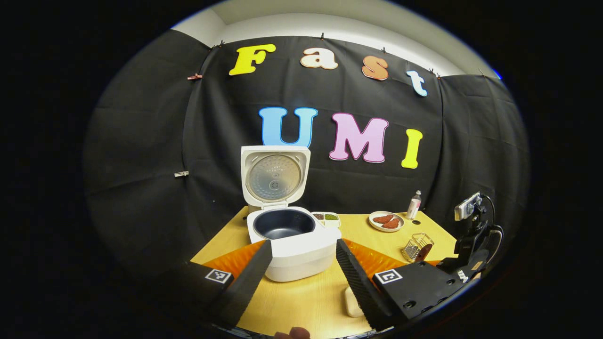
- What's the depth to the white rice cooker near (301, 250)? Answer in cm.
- Approximately 28.7 cm.
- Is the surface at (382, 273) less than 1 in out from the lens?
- No.
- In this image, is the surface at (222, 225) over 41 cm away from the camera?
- Yes.
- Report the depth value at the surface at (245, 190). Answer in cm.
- The surface at (245, 190) sits about 47.2 cm away.
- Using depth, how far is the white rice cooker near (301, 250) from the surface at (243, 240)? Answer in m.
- I get 0.331 m.
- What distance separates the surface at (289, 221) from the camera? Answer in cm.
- Its depth is about 54.2 cm.
